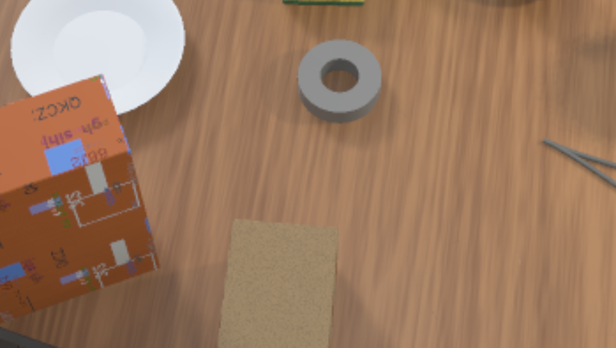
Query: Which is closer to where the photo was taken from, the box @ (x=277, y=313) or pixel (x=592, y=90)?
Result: The box @ (x=277, y=313).
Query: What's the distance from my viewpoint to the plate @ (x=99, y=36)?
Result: 1.169 m.
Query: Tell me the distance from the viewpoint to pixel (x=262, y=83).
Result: 1.153 m.
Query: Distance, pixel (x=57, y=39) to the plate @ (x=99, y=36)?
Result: 0.036 m.
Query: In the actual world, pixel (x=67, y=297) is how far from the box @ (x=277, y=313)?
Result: 0.182 m.
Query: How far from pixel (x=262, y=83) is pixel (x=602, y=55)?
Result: 0.285 m.
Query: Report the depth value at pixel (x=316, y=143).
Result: 1.128 m.
